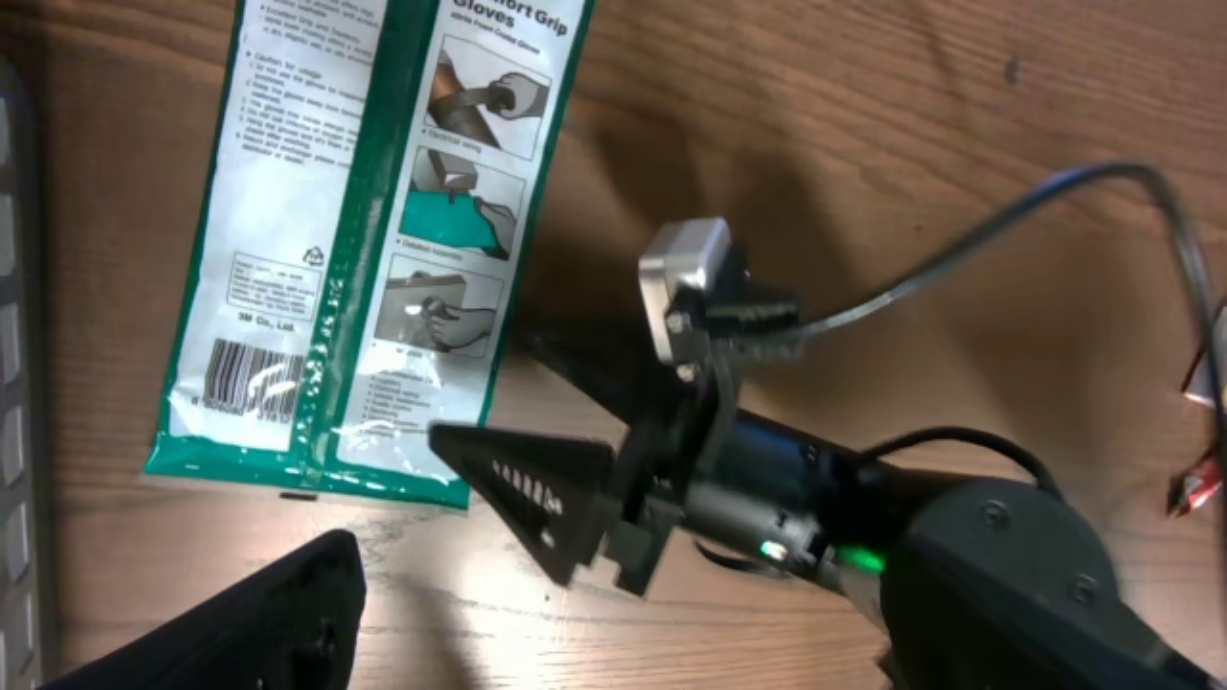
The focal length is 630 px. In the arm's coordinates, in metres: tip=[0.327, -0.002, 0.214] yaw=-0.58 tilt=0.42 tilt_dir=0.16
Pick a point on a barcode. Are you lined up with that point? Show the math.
Barcode: pixel (254, 374)
Going straight down, the gripper lands at: (475, 341)
Gap right in the picture ≈ -0.093 m
Gap up in the picture ≈ -0.011 m
Picture right, in the arm's axes = (cos(yaw), sin(yaw)) = (cos(-0.58), sin(-0.58)) = (0.836, -0.548)
Picture up, in the arm's axes = (-sin(yaw), cos(yaw)) = (0.548, 0.836)
Move = gap right · picture right + gap up · picture up = -0.093 · (0.836, -0.548) + (-0.011) · (0.548, 0.836) = (-0.084, 0.042) m
Goal = tip + move = (0.327, -0.002) + (-0.084, 0.042) = (0.243, 0.040) m
Distance to move = √((-0.084)² + 0.042²) = 0.094 m
Lined up (within 0.02 m)? 0.094 ≥ 0.02, so no
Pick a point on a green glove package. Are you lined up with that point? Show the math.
Green glove package: pixel (393, 96)
Going straight down, the gripper lands at: (475, 341)
Gap right in the picture ≈ -0.031 m
Gap up in the picture ≈ 0.106 m
Picture right, in the arm's axes = (cos(yaw), sin(yaw)) = (cos(-0.58), sin(-0.58)) = (0.836, -0.548)
Picture up, in the arm's axes = (-sin(yaw), cos(yaw)) = (0.548, 0.836)
Move = gap right · picture right + gap up · picture up = -0.031 · (0.836, -0.548) + 0.106 · (0.548, 0.836) = (0.032, 0.106) m
Goal = tip + move = (0.327, -0.002) + (0.032, 0.106) = (0.359, 0.104) m
Distance to move = √(0.032² + 0.106²) = 0.111 m
Lined up (within 0.02 m)? 0.111 ≥ 0.02, so no
